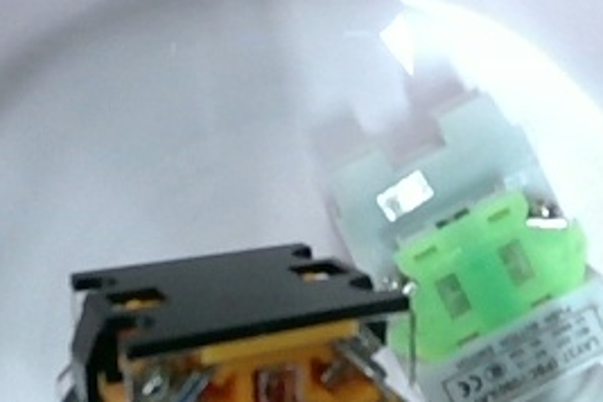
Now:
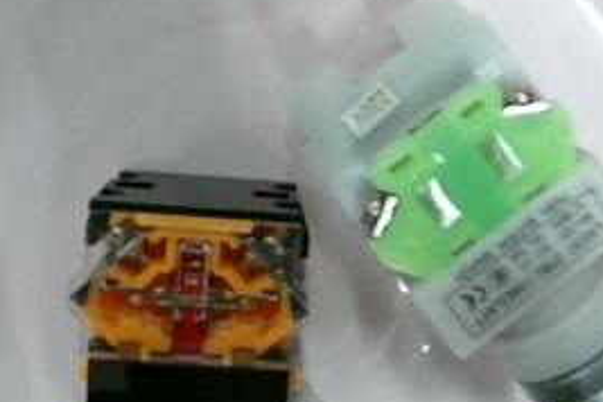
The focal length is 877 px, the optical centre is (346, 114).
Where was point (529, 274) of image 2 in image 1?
[523, 373]
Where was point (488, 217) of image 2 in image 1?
[496, 316]
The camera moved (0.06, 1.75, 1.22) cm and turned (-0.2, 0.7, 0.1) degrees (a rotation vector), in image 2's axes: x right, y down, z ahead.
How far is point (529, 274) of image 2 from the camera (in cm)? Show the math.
Match in image 1: (523, 373)
Lens distortion: small
Without the rotation = (523, 373) rotated by (0.2, -0.7, -0.1) degrees = (512, 369)
Disparity in y = 369 − 274 = 95 px
Pixels from centre = 369 − 114 = 255 px
Depth = (focal length × move down − pixels from centre × move ahead) / disparity = (877 × 1.75 − 255 × 1.22) / 95 = (1534.75 − 311.1) / 95 = 1223.65 / 95 = 12.9 cm
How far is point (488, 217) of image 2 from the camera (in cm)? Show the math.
Match in image 1: (496, 316)
Lens distortion: small
Without the rotation = (496, 316) rotated by (0.2, -0.7, -0.1) degrees = (485, 312)
Disparity in y = 312 − 217 = 95 px
Pixels from centre = 312 − 114 = 198 px
Depth = (focal length × move down − pixels from centre × move ahead) / disparity = (877 × 1.75 − 198 × 1.22) / 95 = (1534.75 − 241.56) / 95 = 1293.19 / 95 = 13.6 cm
